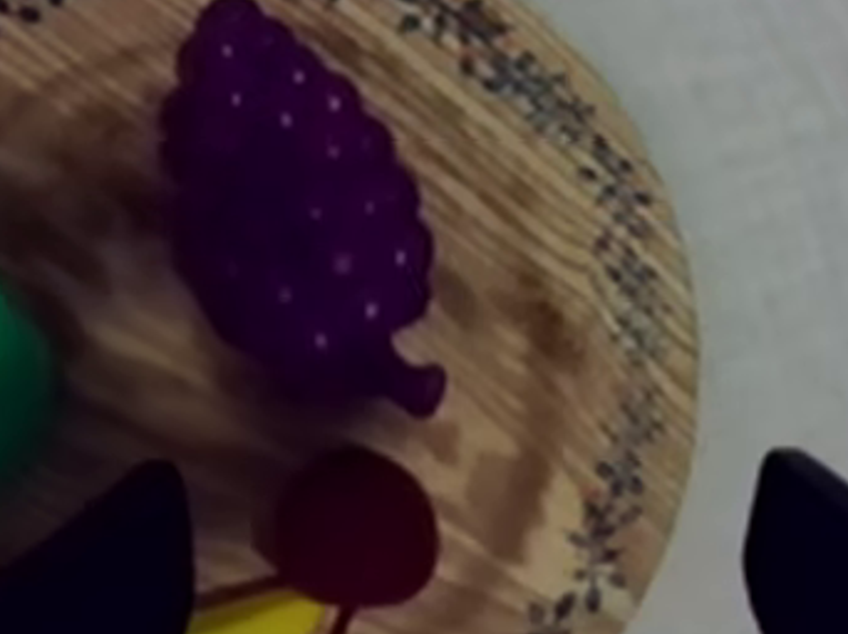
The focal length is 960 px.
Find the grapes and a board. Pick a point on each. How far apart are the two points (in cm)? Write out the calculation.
Grapes: at (296, 196), depth ≈ 25.7 cm
Board: at (588, 333), depth ≈ 32.4 cm
Gap across the image ≈ 9.7 cm
Depth gap = 32.4 − 25.7 = 6.7 cm
Distance = √(gap across the image² + depth gap²) = √(9.7² + 6.7²) = 11.8 cm
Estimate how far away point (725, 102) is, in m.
0.346
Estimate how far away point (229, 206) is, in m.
0.256
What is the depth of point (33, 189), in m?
0.285
